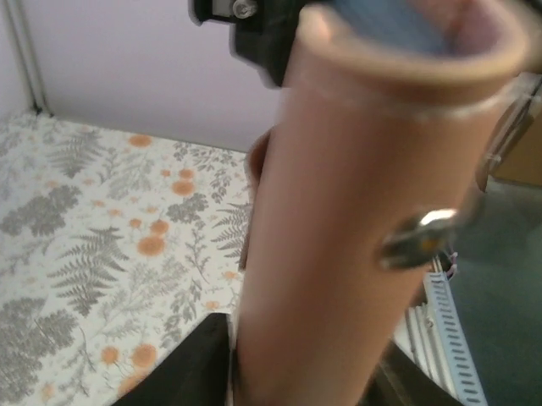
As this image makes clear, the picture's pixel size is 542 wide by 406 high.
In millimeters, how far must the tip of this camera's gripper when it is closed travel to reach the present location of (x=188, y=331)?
419

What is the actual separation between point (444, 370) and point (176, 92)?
0.709 m

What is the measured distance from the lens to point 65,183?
0.642 metres

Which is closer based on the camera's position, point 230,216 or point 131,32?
point 230,216

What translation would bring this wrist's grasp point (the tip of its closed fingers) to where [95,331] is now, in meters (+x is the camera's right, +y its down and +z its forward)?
(-0.222, 0.126, 0.362)

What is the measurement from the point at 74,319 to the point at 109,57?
0.541 m

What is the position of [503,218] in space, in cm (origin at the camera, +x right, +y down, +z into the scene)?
(49.2, 3.3, 75.5)

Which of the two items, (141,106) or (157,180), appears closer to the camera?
(157,180)

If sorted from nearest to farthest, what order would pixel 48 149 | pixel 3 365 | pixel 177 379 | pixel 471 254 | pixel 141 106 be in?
pixel 177 379 < pixel 3 365 < pixel 471 254 < pixel 48 149 < pixel 141 106

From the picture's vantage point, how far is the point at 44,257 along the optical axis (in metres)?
0.524

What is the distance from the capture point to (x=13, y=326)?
1.468ft

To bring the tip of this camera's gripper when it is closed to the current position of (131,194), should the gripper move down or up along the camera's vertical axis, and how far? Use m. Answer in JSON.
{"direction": "up", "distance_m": 0.048}

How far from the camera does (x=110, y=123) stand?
85.8 centimetres

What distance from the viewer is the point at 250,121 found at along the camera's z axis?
2.702 ft

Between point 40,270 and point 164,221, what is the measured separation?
186 mm

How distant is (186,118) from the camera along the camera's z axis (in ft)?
2.730

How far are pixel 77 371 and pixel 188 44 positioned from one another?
595mm

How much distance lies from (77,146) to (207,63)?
305mm

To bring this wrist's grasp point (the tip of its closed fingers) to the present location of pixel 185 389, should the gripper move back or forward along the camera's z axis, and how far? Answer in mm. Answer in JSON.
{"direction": "back", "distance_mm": 34}

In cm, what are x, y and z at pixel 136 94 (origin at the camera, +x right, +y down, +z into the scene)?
(-29.2, -23.7, 80.5)

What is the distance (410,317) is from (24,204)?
2.053ft

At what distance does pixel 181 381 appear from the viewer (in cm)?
6.2

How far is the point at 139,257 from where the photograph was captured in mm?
550

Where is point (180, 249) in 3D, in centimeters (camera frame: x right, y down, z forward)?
(-13.9, 7.1, 57.3)

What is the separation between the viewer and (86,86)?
804mm

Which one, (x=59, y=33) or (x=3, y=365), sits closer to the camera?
(x=3, y=365)

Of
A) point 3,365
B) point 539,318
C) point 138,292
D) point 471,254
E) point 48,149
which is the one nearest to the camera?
point 3,365
